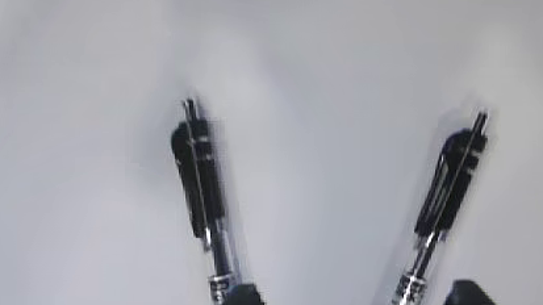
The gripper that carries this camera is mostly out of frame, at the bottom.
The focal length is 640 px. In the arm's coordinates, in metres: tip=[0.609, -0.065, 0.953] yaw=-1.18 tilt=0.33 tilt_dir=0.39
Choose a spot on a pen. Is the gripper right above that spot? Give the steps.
Pen: pixel (193, 151)
Going straight down, the gripper lands at: (343, 189)
Error right in the picture ≈ -0.061 m
Error up in the picture ≈ 0.018 m
Picture right, in the arm's axes = (cos(yaw), sin(yaw)) = (cos(-1.18), sin(-1.18)) = (0.381, -0.925)
Picture up, in the arm's axes = (-sin(yaw), cos(yaw)) = (0.925, 0.381)
Move = error right × picture right + error up × picture up = -0.061 × (0.381, -0.925) + 0.018 × (0.925, 0.381) = (-0.007, 0.063) m
New position = tip + move = (0.609, -0.065) + (-0.007, 0.063) = (0.602, -0.002) m
Distance to move = √((-0.007)² + 0.063²) = 0.063 m
Lined up (within 0.02 m)? 0.063 ≥ 0.02, so no
